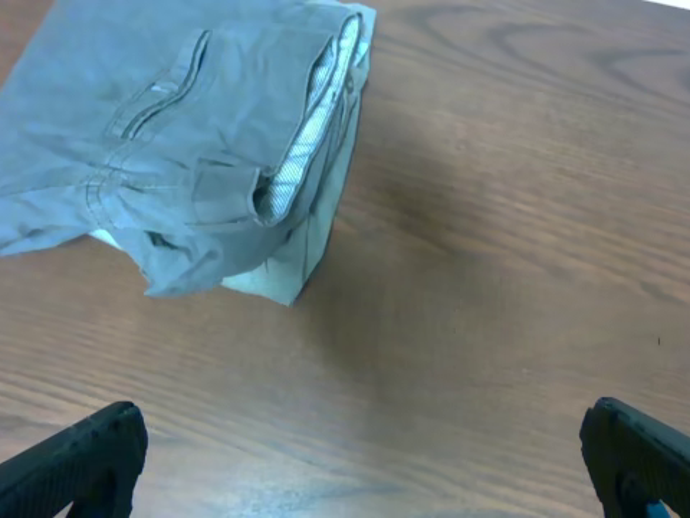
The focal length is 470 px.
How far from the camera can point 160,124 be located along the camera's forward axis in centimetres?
33.9

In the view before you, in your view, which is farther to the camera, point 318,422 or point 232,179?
point 318,422

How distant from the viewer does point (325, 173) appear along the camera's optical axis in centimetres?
38.1

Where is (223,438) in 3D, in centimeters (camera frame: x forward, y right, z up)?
(33.3, -8.6, -12.7)

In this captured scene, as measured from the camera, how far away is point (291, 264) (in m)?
0.347

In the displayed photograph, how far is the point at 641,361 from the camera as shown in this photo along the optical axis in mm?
357

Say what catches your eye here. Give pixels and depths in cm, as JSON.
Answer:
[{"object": "shorts", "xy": [176, 144], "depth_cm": 32.6}]

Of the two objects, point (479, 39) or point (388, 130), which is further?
point (479, 39)

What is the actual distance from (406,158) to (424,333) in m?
0.158

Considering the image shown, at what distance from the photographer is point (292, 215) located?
0.330 metres

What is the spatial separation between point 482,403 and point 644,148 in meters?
0.293

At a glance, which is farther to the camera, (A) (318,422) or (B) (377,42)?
(B) (377,42)

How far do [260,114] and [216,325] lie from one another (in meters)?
0.163

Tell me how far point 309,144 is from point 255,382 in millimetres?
181

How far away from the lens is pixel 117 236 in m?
0.308

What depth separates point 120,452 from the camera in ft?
0.290

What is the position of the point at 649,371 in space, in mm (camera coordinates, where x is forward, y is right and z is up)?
(354, 240, -89)

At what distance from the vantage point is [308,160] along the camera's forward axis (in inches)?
13.46
